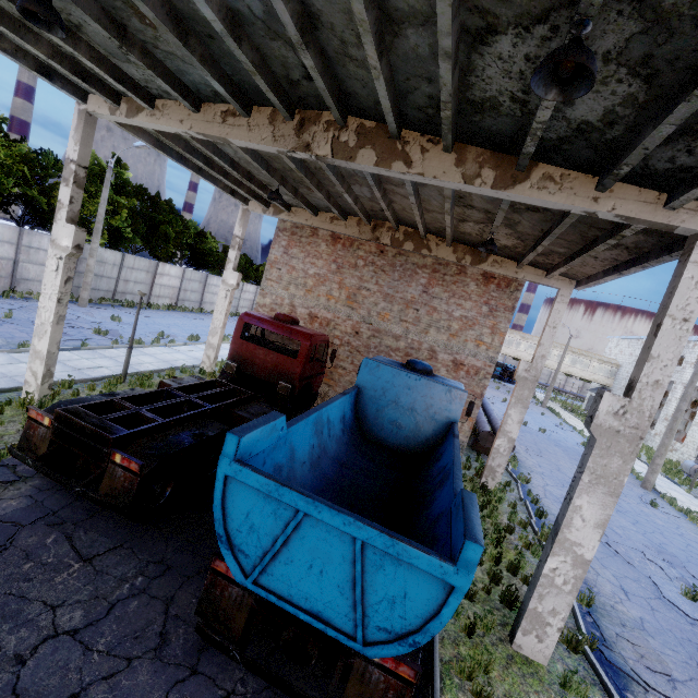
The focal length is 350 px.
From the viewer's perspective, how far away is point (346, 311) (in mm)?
14906

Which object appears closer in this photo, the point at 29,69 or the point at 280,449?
the point at 280,449

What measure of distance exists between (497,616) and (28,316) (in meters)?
21.6

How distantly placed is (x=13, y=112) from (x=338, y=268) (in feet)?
353

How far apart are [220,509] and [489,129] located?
669 centimetres

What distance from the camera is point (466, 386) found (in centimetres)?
1369

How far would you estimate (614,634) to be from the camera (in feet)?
24.3

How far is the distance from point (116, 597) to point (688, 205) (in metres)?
10.3

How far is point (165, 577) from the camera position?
18.4 ft

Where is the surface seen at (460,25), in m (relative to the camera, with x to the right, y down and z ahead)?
(1.26, -3.63, 3.92)

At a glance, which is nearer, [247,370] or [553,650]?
[553,650]

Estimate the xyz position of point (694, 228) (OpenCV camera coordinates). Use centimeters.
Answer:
(522, -182, 527)

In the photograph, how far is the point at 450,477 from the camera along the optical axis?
5.59 m

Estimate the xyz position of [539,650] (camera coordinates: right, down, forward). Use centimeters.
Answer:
(334, 530, 613)

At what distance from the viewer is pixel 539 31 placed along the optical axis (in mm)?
3629

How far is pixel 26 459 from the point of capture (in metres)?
6.12

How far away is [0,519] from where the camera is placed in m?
5.69

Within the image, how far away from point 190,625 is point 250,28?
28.6ft

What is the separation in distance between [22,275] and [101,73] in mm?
18733

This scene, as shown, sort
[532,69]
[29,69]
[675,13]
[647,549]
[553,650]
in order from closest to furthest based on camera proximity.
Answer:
[675,13], [532,69], [553,650], [29,69], [647,549]

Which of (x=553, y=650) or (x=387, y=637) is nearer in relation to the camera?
(x=387, y=637)

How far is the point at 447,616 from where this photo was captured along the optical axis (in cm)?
330

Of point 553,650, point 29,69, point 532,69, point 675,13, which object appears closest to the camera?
point 675,13
